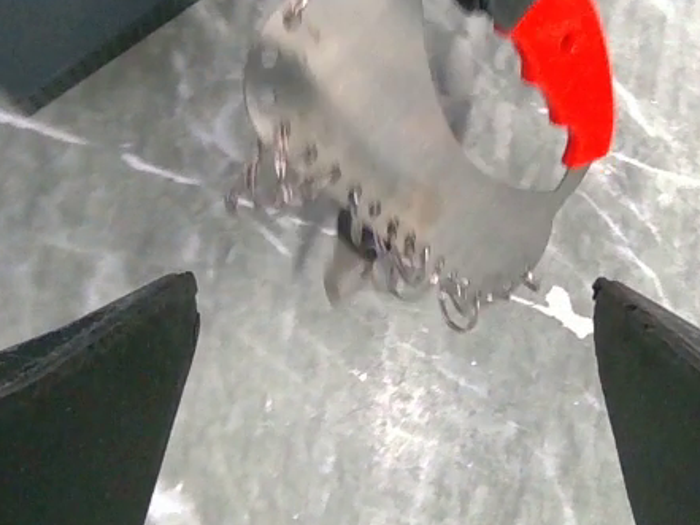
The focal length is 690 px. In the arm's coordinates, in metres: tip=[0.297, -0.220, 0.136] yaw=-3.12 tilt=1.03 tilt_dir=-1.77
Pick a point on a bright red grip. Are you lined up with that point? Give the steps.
Bright red grip: pixel (554, 37)
Where the gripper would land if lowered straight down: (298, 288)
Gap right in the image: about 0.050 m
Gap up in the image: about 0.069 m
Image right, in the arm's axes = (cos(yaw), sin(yaw)) = (cos(-3.12), sin(-3.12)) = (-1.000, -0.022)
Image up, in the arm's axes = (-sin(yaw), cos(yaw)) = (0.022, -1.000)
Move = gap right * image right + gap up * image up = 0.050 * (-1.000, -0.022) + 0.069 * (0.022, -1.000) = (-0.048, -0.070) m
Target = tip + move = (0.297, -0.220) + (-0.048, -0.070) = (0.249, -0.290) m
Distance to move = sqrt((-0.048)^2 + (-0.070)^2) = 0.085 m
Lined up (within 0.02 m)? 0.085 >= 0.02, so no
